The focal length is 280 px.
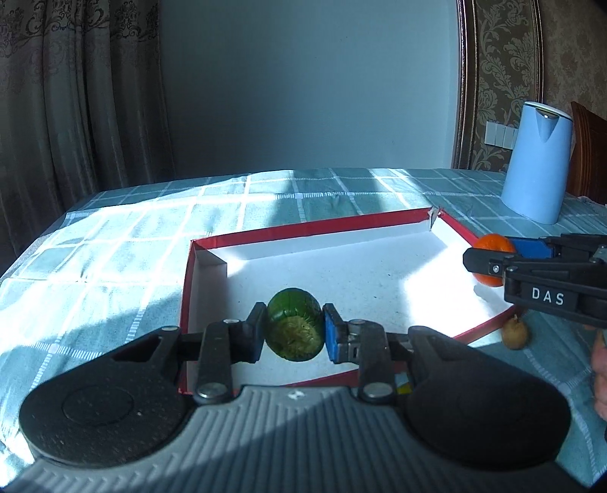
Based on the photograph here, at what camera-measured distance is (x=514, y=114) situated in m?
0.769

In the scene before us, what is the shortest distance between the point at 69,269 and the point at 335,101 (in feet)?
3.363

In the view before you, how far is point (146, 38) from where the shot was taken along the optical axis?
0.874 meters

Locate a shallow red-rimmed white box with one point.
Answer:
(304, 228)

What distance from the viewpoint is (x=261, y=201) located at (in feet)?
1.517

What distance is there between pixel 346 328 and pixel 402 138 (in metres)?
1.092

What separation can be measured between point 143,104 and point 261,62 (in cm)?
53.0

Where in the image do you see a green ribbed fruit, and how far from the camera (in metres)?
[294,329], 0.129 metres

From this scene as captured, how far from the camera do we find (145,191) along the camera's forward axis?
21.38 inches

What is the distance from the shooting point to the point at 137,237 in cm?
37.1

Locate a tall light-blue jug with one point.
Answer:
(537, 163)

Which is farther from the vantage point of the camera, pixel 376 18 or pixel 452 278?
pixel 376 18

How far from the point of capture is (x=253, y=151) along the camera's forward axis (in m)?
1.154

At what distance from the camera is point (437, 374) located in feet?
0.201

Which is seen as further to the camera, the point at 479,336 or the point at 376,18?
the point at 376,18

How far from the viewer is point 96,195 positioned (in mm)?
549

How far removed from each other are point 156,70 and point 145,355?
1.331 m

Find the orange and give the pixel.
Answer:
(493, 247)

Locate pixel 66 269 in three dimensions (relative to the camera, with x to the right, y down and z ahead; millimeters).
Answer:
(-319, 40, 296)

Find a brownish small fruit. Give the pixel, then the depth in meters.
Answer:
(515, 333), 0.184 meters

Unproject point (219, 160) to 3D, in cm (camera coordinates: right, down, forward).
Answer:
(-34.3, -35.6, 119.3)

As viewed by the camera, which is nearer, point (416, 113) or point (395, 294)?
point (395, 294)

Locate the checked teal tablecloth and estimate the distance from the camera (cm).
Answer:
[114,247], 34.8 cm
